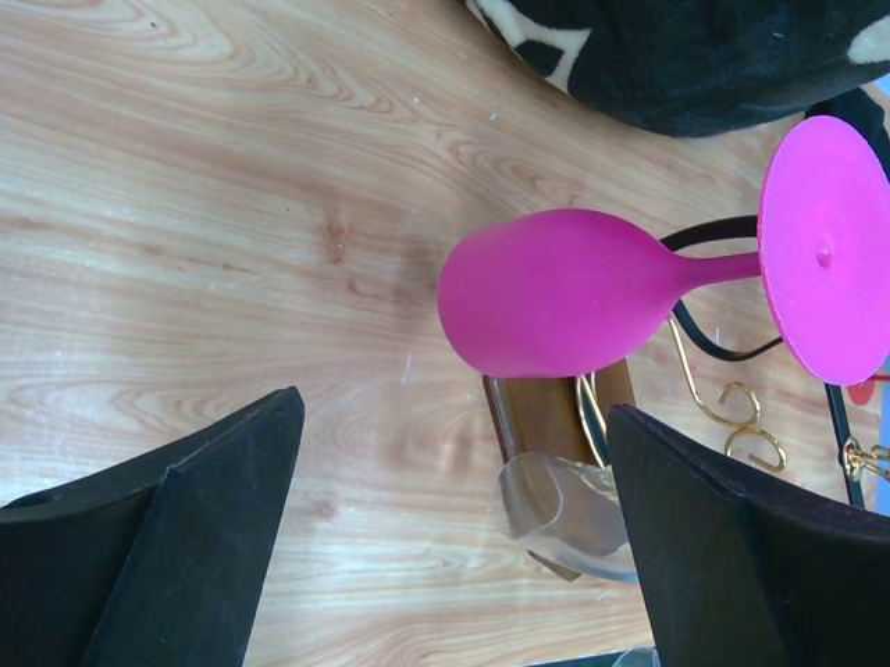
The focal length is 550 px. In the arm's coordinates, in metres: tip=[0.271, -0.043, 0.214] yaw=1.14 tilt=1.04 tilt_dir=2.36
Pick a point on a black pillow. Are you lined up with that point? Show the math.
Black pillow: pixel (677, 68)
Where the gripper would land, going straight down: (281, 387)
Error right in the image ≈ 0.192 m
Error up in the image ≈ 0.194 m
Image right, in the arm's axes = (cos(yaw), sin(yaw)) = (cos(1.14), sin(1.14)) = (0.418, 0.909)
Image up, in the arm's axes = (-sin(yaw), cos(yaw)) = (-0.909, 0.418)
Move = error right × image right + error up × image up = 0.192 × (0.418, 0.909) + 0.194 × (-0.909, 0.418) = (-0.096, 0.256) m
New position = tip + move = (0.271, -0.043) + (-0.096, 0.256) = (0.175, 0.213) m
Distance to move = √((-0.096)² + 0.256²) = 0.273 m
Lined up (within 0.02 m)? 0.273 ≥ 0.02, so no
